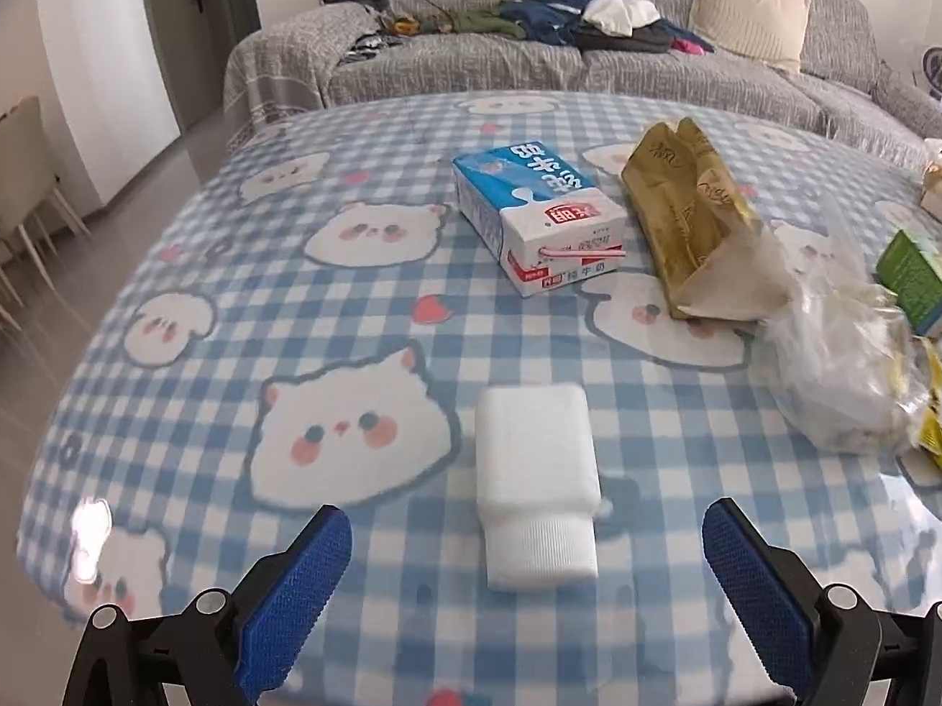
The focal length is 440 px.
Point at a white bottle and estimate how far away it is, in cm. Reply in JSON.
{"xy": [539, 493], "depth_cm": 13.5}
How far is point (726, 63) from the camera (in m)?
0.90
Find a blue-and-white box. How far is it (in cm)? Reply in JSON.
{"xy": [528, 200], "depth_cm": 23.0}
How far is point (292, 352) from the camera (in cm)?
21.9
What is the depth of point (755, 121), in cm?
46.0
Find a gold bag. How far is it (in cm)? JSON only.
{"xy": [719, 266], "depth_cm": 20.1}
